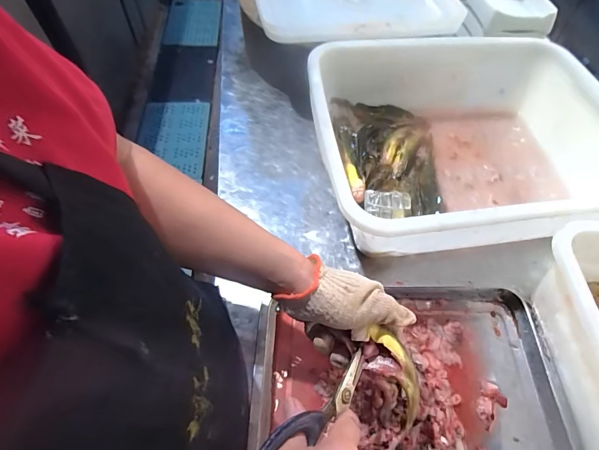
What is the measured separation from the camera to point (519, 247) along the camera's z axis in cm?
50.1

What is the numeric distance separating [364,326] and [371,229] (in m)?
0.102

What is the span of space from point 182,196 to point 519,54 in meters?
0.585

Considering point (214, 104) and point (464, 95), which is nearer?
point (464, 95)

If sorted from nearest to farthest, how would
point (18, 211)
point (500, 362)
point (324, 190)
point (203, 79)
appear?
1. point (18, 211)
2. point (500, 362)
3. point (324, 190)
4. point (203, 79)

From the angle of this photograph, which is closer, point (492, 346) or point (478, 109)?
point (492, 346)

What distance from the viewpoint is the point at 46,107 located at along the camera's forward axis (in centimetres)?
20.9

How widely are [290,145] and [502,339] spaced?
43.6 centimetres

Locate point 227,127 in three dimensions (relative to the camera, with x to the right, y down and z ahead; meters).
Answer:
(-0.121, -0.170, 0.647)

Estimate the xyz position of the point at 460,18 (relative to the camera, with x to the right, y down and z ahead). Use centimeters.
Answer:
(28.8, -36.7, 60.4)

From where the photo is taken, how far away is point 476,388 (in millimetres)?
405

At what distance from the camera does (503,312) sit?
17.46 inches

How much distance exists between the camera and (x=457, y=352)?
0.427 metres

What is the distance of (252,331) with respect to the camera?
452 mm

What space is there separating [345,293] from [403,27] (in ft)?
1.647

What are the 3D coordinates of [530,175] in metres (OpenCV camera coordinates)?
(0.385, -0.082, 0.555)

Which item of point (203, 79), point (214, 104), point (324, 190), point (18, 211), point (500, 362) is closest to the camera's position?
point (18, 211)

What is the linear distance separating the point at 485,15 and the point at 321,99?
19.90 inches

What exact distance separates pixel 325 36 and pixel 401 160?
9.23 inches

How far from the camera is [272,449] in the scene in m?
0.267

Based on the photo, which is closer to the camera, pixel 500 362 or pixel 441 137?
pixel 500 362

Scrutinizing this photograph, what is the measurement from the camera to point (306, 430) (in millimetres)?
286

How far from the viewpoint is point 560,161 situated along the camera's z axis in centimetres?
64.1
